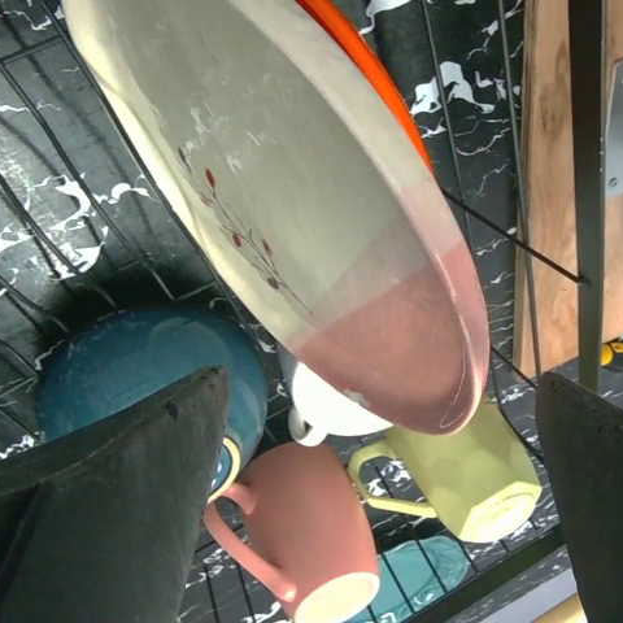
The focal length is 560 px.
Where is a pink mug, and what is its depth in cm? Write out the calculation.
Location: (308, 558)
Edges: (261, 580), (353, 490)
Size in the image = sqrt((353 - 261)**2 + (580 - 490)**2) = 129 px
True size ~ 8.3 cm
Distance = focal length * true size / size in the image = 560 * 8.3 / 129 = 36.0 cm
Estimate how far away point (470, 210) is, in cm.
37.9
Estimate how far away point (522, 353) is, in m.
0.49
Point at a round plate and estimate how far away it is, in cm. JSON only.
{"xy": [384, 347], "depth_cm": 19.7}
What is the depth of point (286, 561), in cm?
34.3
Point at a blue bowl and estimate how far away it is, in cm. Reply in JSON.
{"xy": [152, 344], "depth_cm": 27.6}
